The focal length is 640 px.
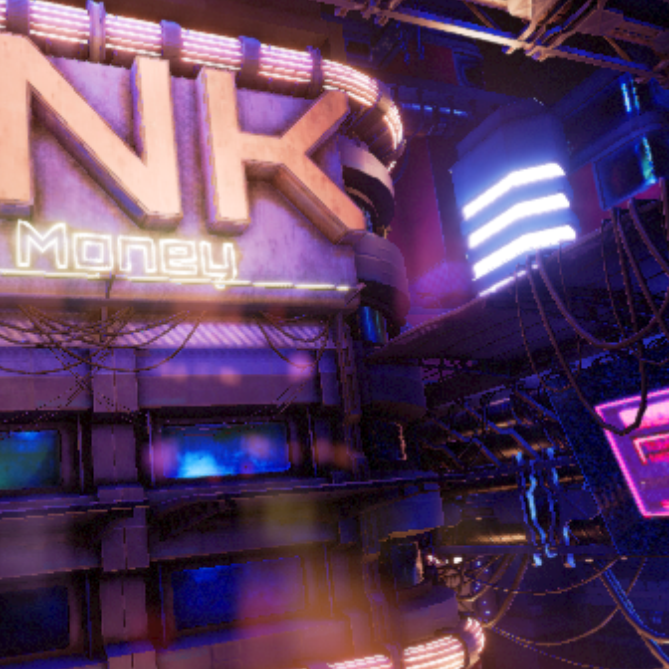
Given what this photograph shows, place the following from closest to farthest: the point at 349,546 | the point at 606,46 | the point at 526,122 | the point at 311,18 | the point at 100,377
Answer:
the point at 100,377
the point at 349,546
the point at 311,18
the point at 526,122
the point at 606,46

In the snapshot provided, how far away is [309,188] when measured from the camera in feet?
44.9

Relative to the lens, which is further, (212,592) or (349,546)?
(349,546)

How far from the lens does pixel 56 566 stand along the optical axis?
10539mm

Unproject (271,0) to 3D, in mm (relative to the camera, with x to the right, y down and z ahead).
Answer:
(-2001, -9571, 19685)

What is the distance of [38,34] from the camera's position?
13.0m

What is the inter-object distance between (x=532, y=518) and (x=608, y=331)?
602 cm

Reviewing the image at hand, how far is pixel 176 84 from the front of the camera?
1366cm

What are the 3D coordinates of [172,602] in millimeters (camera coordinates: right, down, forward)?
(-3229, 5331, 11819)

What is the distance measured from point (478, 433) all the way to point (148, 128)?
1273 centimetres

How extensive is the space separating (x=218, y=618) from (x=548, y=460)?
954 cm

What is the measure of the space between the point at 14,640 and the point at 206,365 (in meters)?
6.43

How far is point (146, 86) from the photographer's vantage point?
41.1 feet

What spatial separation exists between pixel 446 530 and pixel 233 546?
10740mm

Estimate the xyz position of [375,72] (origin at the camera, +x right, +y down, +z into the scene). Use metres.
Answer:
(2.78, -20.90, 55.63)

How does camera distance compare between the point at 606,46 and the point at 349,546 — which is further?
the point at 606,46

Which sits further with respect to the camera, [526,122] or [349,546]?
[526,122]

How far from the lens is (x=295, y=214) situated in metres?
14.1

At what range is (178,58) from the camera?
1434 centimetres

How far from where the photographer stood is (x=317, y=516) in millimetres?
13193

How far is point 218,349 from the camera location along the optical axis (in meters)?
13.4

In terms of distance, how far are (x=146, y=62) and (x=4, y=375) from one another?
262 inches

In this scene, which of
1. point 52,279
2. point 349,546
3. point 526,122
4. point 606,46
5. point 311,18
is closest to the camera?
point 52,279
